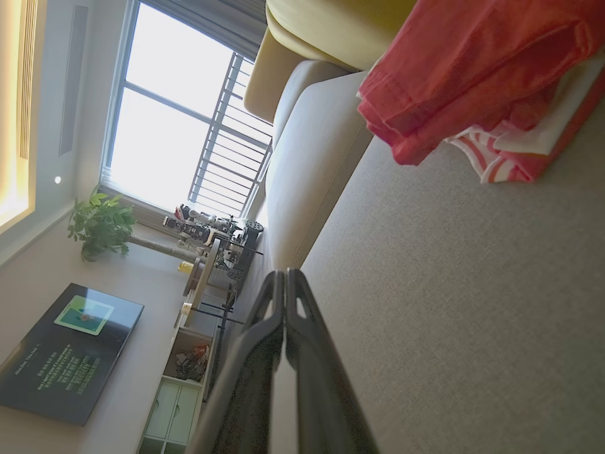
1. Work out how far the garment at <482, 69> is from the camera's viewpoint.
In camera coordinates, the garment at <482, 69> has a depth of 16.1 cm.
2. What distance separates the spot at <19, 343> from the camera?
The spot at <19, 343> is at a depth of 210.1 cm.
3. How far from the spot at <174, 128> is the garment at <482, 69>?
The actual distance between the garment at <482, 69> and the spot at <174, 128> is close to 367.9 cm.
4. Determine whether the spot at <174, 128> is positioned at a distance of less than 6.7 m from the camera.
yes
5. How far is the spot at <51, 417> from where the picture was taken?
The spot at <51, 417> has a depth from the camera of 184.5 cm.
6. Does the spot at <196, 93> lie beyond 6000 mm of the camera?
no
